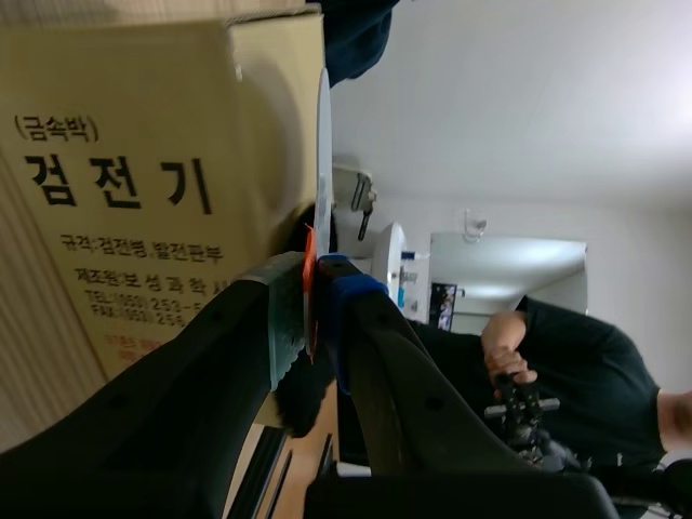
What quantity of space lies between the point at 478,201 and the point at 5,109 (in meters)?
2.563

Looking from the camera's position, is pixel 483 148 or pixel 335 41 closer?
pixel 335 41

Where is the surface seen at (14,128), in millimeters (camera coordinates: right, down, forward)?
(-120, -46, 148)

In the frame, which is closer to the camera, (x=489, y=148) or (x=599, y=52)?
(x=599, y=52)

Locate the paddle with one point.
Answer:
(321,150)

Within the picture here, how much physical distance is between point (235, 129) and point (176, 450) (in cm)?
9.8

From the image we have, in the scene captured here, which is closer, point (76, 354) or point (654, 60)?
point (76, 354)

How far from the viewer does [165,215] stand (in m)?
0.155

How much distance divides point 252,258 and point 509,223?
8.333ft

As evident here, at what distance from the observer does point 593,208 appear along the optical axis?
2.391 metres

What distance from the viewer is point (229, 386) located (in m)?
0.081

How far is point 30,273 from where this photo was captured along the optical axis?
0.585 feet

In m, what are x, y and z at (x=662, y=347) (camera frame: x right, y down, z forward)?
(1.621, 0.474, 2.187)

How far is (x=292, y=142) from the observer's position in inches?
6.94

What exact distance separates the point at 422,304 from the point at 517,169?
0.923 meters

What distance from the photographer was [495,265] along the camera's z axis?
9.356 ft

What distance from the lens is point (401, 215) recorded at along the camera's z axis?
2.668 m

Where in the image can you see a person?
(573,368)

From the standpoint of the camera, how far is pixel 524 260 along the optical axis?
106.41 inches
